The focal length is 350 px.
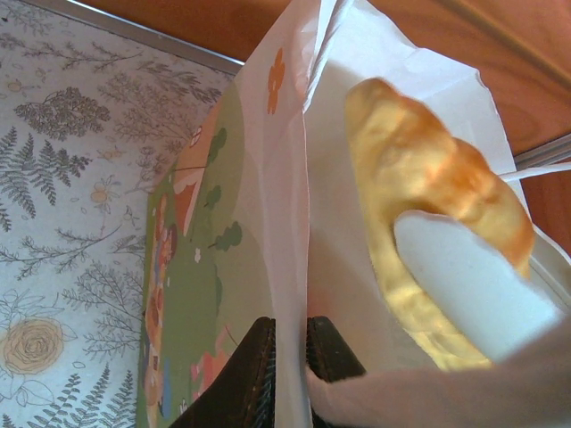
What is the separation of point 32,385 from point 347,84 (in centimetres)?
30.0

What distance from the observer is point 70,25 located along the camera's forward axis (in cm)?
35.3

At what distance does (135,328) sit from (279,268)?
0.22 m

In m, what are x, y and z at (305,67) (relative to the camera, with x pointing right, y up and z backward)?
(0.007, 0.054, -0.129)

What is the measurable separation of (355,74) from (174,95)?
27.6 cm

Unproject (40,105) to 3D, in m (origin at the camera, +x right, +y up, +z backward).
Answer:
(-0.224, 0.098, -0.314)

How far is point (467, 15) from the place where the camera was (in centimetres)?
43.9

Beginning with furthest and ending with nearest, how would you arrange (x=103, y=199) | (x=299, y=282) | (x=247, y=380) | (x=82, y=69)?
(x=82, y=69) → (x=103, y=199) → (x=299, y=282) → (x=247, y=380)

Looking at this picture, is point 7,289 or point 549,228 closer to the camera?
point 7,289

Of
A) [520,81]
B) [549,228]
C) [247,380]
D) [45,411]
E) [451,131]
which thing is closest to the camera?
[247,380]

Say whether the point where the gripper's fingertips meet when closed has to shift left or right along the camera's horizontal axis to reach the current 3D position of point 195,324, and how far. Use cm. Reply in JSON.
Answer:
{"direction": "left", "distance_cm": 5.4}

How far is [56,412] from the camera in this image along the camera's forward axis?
0.26 m

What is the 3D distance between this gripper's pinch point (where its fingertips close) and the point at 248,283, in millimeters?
62

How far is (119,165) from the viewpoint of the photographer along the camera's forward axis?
0.33 m

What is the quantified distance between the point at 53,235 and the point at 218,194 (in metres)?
0.18

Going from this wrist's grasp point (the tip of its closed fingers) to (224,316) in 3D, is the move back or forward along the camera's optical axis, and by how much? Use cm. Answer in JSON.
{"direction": "forward", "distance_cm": 7.5}

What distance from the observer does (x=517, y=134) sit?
709 mm

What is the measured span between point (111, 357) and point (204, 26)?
1.245ft

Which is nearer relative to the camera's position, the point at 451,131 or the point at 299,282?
the point at 299,282

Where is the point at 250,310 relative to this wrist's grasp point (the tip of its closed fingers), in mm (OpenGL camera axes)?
(-17, -9, -54)

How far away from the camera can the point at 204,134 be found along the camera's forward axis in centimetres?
22.7

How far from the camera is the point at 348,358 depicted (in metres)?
0.07

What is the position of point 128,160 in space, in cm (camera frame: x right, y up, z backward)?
(-15.4, 5.1, -34.1)

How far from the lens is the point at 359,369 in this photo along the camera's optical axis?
0.06 meters

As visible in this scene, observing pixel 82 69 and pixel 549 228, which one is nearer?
pixel 82 69

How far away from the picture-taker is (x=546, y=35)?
0.47 metres

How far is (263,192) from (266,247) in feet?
0.08
